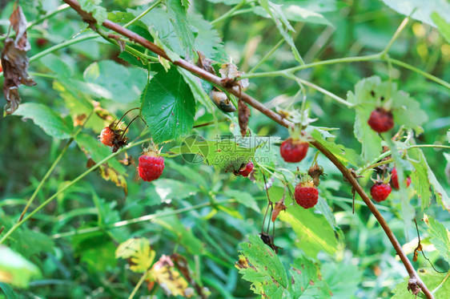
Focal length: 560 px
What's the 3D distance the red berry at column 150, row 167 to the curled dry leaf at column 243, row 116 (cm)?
They're about 8.1 centimeters apart.
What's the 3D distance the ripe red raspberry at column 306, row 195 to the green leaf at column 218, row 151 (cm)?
They're about 5.9 centimeters apart.
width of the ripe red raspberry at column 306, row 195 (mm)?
14 millimeters
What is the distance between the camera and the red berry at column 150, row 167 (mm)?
Roughly 348 millimeters.
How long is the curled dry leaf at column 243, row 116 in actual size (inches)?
Roughly 0.7 inches at its longest.
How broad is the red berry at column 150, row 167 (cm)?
1.5 centimeters or so.
